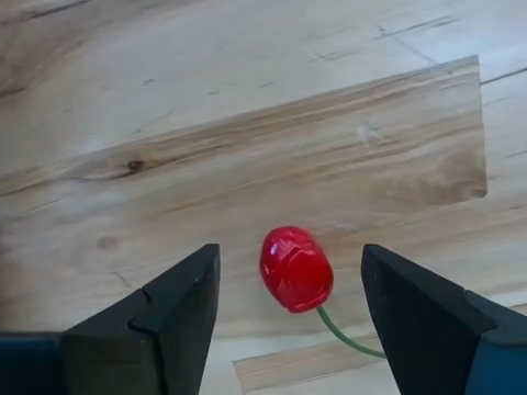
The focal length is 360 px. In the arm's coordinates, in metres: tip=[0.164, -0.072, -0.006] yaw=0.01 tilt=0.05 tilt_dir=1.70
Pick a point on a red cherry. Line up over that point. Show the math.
Red cherry: pixel (296, 269)
Where the gripper would land: (299, 263)
Gap right in the picture: about -0.001 m
Gap up in the picture: about 0.002 m
Picture right, in the arm's axes = (cos(yaw), sin(yaw)) = (cos(0.01), sin(0.01)) = (1.000, 0.010)
Picture up, in the arm's axes = (-sin(yaw), cos(yaw)) = (-0.010, 1.000)
Move = gap right * picture right + gap up * picture up = -0.001 * (1.000, 0.010) + 0.002 * (-0.010, 1.000) = (-0.001, 0.002) m
Goal = tip + move = (0.164, -0.072) + (-0.001, 0.002) = (0.163, -0.070) m
Length of the move = sqrt((-0.001)^2 + 0.002^2) = 0.002 m
Lined up before the move (within 0.02 m)? 0.002 < 0.02, so yes
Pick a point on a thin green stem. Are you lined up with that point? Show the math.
Thin green stem: pixel (347, 340)
Where the gripper would land: (299, 263)
Gap right in the picture: about 0.020 m
Gap up in the picture: about -0.038 m
Picture right, in the arm's axes = (cos(yaw), sin(yaw)) = (cos(0.01), sin(0.01)) = (1.000, 0.010)
Picture up, in the arm's axes = (-sin(yaw), cos(yaw)) = (-0.010, 1.000)
Move = gap right * picture right + gap up * picture up = 0.020 * (1.000, 0.010) + (-0.038) * (-0.010, 1.000) = (0.020, -0.038) m
Goal = tip + move = (0.164, -0.072) + (0.020, -0.038) = (0.184, -0.110) m
Length of the move = sqrt(0.020^2 + (-0.038)^2) = 0.043 m
Lined up (within 0.02 m)? 0.043 >= 0.02, so no
